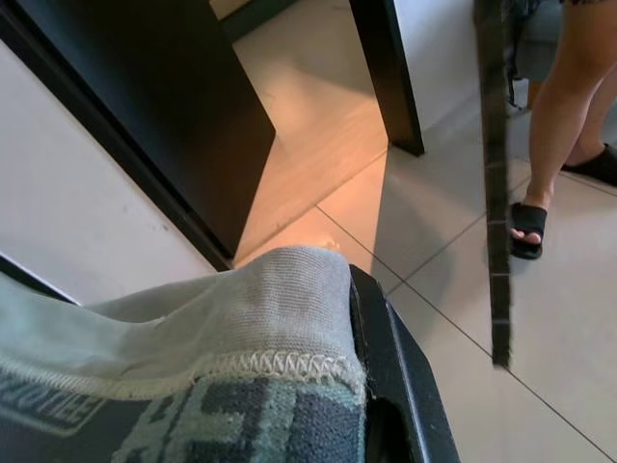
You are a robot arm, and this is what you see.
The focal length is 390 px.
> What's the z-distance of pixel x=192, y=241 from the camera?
approximately 111.2 centimetres
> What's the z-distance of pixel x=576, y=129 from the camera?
approximately 86.6 centimetres
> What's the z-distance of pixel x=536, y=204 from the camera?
approximately 98.4 centimetres
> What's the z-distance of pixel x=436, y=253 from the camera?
approximately 108.9 centimetres
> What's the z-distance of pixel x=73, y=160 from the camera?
approximately 88.8 centimetres
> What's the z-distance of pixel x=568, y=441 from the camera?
approximately 72.7 centimetres
